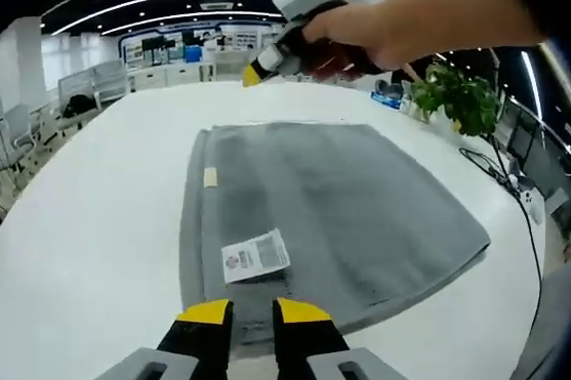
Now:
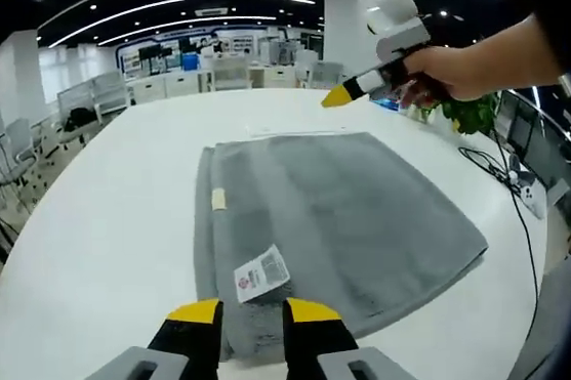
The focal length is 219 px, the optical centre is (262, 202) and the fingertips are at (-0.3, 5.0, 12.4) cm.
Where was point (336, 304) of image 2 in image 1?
[332, 295]
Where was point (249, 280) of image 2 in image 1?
[239, 260]
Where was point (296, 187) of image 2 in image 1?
[293, 172]
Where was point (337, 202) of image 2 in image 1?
[336, 187]
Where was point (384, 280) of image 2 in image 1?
[384, 267]
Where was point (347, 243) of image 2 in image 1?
[345, 228]
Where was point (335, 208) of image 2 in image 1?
[333, 193]
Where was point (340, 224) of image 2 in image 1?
[338, 209]
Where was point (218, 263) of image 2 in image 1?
[205, 239]
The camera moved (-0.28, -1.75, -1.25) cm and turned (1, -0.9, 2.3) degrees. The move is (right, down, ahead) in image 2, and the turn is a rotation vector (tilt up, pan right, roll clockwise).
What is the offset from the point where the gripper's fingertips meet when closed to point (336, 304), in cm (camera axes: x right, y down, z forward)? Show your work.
Same point in image 1: (332, 295)
Lens distortion: too large to triangulate
Estimated depth ≈ 16.1 cm
Right of the camera ≈ 6.2 cm
Down from the camera ≈ 8.5 cm
Offset = (right, down, depth) − fingertips = (6.2, 8.5, 16.1) − (-0.3, 5.0, 12.4) = (6.5, 3.5, 3.7) cm
Would closing now pinch that exact spot? no
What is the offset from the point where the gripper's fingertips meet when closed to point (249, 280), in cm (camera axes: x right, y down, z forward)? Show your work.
Same point in image 1: (239, 260)
Lens distortion: too large to triangulate
Estimated depth ≈ 17.3 cm
Right of the camera ≈ -1.1 cm
Down from the camera ≈ 6.4 cm
Offset = (right, down, depth) − fingertips = (-1.1, 6.4, 17.3) − (-0.3, 5.0, 12.4) = (-0.8, 1.4, 4.9) cm
Would closing now pinch that exact spot? no
